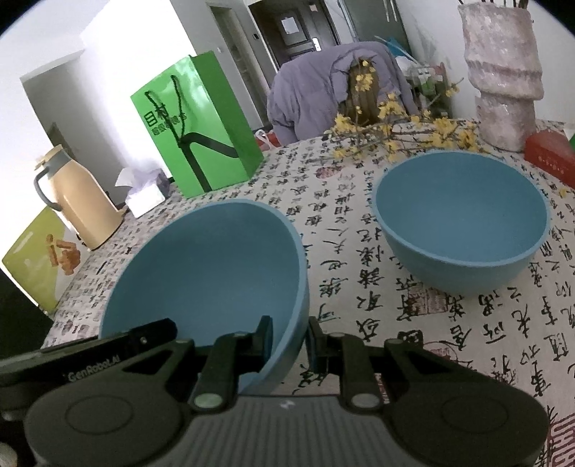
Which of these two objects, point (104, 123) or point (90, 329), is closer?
point (90, 329)

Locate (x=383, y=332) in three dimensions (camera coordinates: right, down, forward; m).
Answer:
(0.079, 0.060, 0.205)

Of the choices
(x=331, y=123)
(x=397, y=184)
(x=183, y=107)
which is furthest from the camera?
(x=331, y=123)

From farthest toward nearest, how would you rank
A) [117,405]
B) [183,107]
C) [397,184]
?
[183,107] > [397,184] > [117,405]

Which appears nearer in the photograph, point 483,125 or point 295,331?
point 295,331

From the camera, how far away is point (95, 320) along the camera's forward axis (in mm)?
377

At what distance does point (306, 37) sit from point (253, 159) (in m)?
4.617

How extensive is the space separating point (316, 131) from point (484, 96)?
2.627 feet

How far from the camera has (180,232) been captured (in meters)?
0.188

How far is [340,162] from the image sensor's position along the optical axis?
438 mm

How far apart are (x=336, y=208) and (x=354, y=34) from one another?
294.8 cm

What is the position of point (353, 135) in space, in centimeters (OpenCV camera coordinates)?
(11.2, -21.3, 41.4)

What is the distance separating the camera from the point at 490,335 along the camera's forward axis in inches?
6.32

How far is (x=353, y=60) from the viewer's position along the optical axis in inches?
31.76

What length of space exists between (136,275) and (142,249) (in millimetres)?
20

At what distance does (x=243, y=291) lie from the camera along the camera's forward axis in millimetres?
197

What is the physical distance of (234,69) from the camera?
275.6 centimetres

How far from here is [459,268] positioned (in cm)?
13.8

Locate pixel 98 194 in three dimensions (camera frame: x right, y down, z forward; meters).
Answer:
(-0.548, -0.188, 0.614)

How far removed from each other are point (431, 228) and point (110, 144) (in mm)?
4226

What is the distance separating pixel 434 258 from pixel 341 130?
0.347 m

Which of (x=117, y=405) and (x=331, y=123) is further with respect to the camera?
(x=331, y=123)

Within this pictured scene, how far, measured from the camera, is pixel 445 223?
23.6 cm
